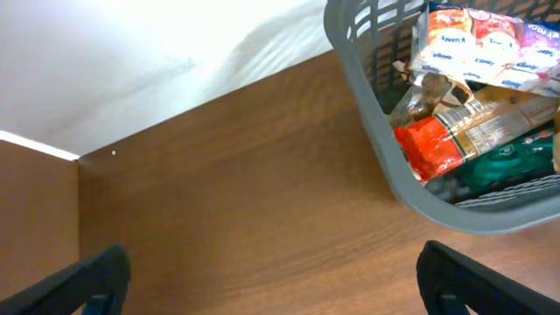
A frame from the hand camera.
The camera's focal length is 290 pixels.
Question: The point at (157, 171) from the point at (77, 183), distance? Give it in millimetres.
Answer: 229

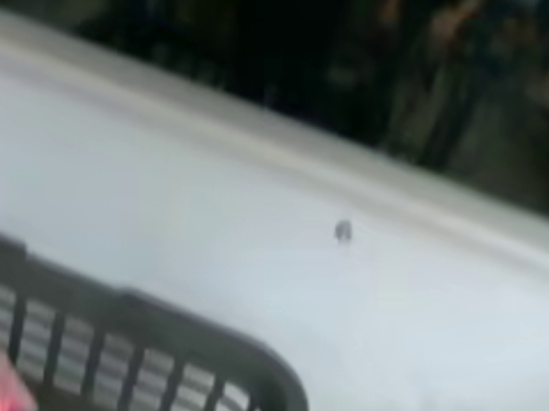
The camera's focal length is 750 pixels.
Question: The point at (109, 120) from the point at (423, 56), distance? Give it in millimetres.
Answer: 284

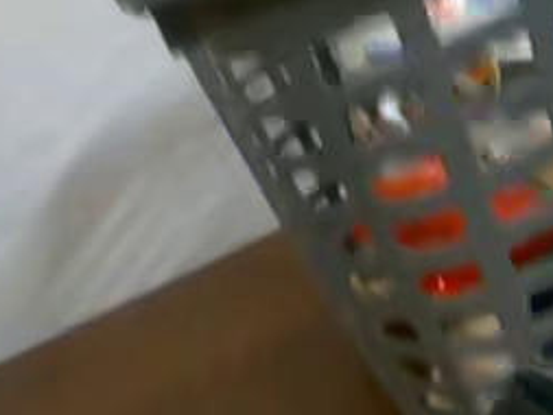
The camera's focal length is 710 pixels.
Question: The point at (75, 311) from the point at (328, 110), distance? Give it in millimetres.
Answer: 491

